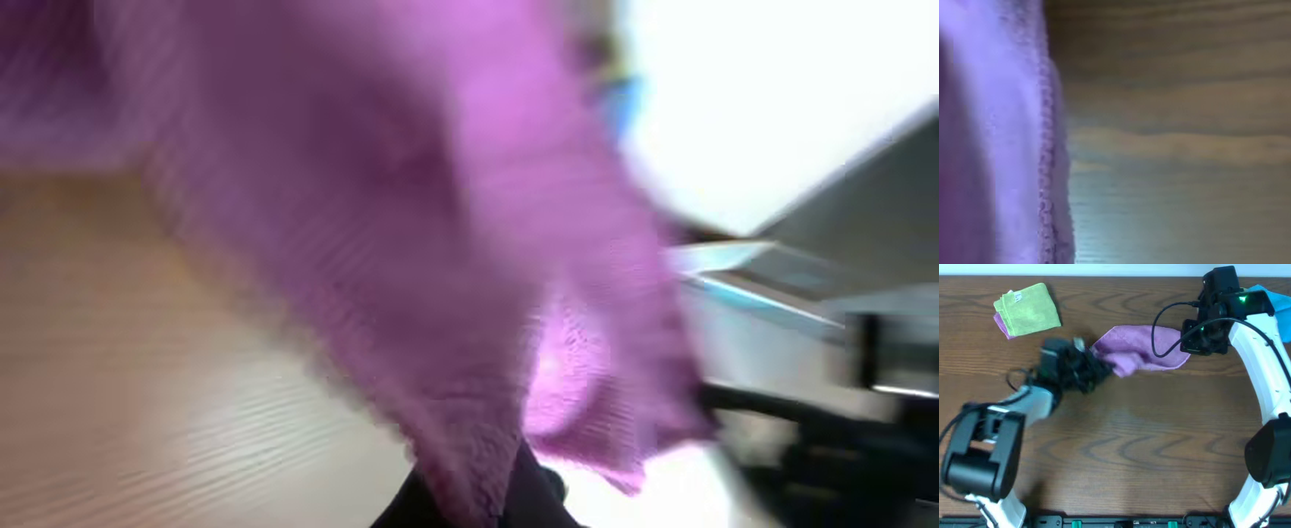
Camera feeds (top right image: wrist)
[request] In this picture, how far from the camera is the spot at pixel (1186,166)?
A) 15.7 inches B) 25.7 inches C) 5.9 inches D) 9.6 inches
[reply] D
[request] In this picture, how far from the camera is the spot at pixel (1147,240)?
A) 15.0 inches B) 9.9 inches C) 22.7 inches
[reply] B
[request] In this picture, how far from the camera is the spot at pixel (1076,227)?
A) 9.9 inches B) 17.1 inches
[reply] A
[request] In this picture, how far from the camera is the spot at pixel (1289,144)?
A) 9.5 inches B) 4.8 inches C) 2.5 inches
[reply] A
